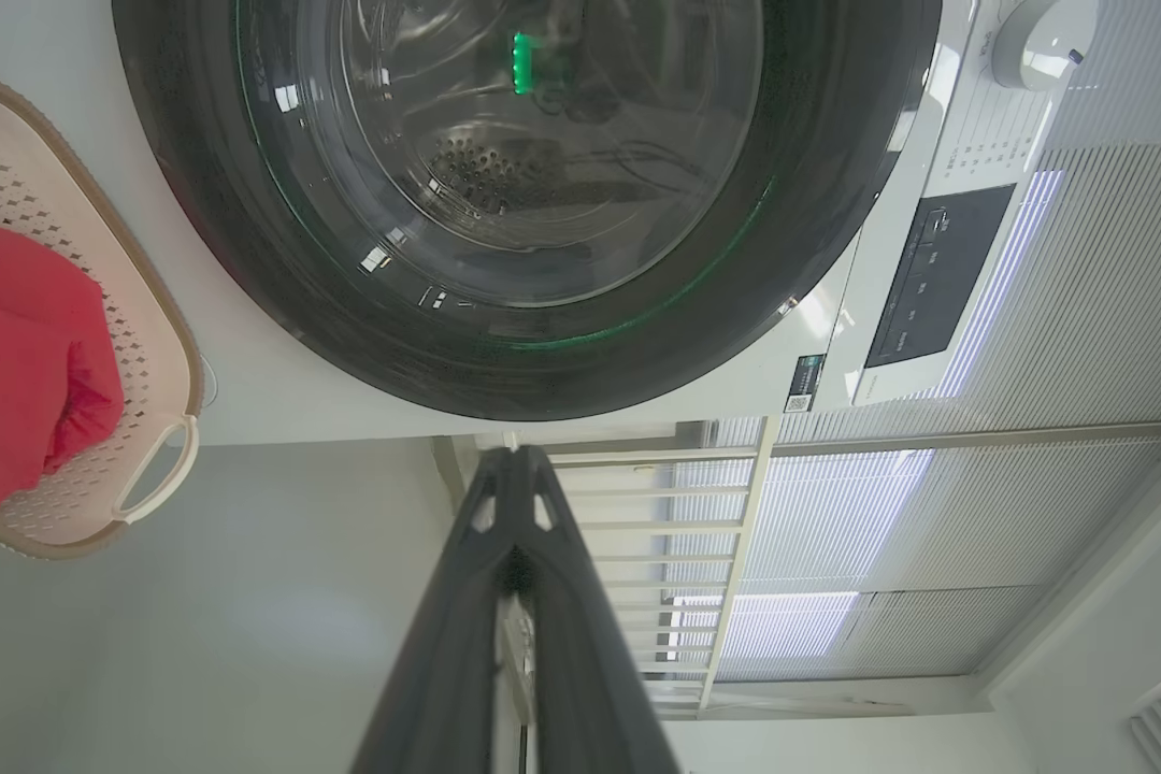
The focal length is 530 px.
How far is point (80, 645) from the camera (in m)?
0.484
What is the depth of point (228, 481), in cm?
73.6
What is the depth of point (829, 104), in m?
0.301
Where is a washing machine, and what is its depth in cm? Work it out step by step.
Position in the image: (591, 213)
Opposite edges: (191, 221), (1013, 221)
Size in pixels = 1013 - 191 = 822 px
Actual size: about 61.3 cm
Distance from the camera = focal length * actual size / size in pixels = 530 * 61.3 / 822 = 39.5 cm
